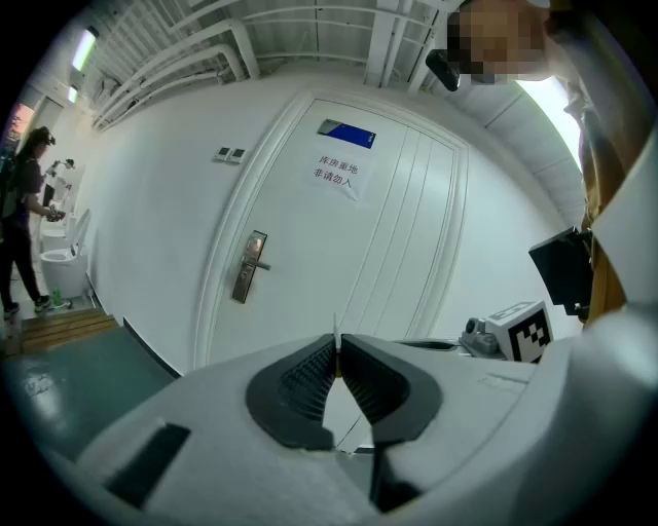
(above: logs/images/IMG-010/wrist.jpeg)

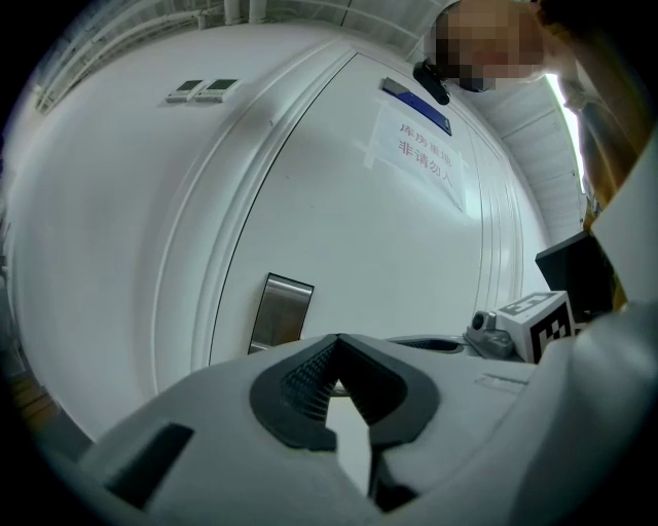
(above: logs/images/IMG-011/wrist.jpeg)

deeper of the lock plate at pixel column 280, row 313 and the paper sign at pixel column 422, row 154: paper sign
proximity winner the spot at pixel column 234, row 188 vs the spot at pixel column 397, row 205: spot at pixel column 234, row 188
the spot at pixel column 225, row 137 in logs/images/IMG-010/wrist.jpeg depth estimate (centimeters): 66
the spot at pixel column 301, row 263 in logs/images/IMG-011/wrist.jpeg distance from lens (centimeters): 22
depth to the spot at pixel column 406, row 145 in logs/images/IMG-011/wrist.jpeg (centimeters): 30
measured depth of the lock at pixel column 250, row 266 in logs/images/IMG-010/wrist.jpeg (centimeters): 66
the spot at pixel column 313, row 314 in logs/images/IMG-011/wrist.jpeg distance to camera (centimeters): 22
